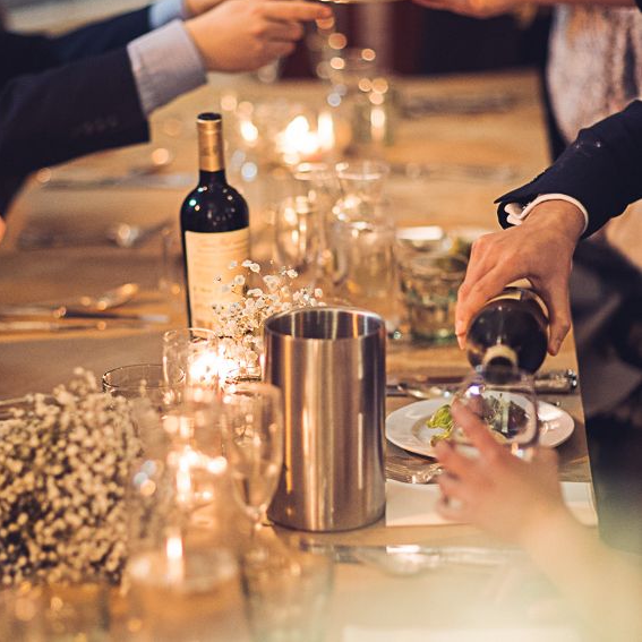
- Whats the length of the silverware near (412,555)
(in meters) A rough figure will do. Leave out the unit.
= 0.20
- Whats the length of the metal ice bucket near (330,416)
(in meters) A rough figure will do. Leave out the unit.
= 0.20
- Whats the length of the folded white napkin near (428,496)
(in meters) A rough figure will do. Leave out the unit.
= 0.20
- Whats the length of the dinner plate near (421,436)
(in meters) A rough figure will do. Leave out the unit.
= 0.20
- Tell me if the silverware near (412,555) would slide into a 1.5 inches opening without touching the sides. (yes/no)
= yes
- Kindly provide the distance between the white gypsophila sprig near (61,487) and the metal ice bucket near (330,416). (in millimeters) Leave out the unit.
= 250
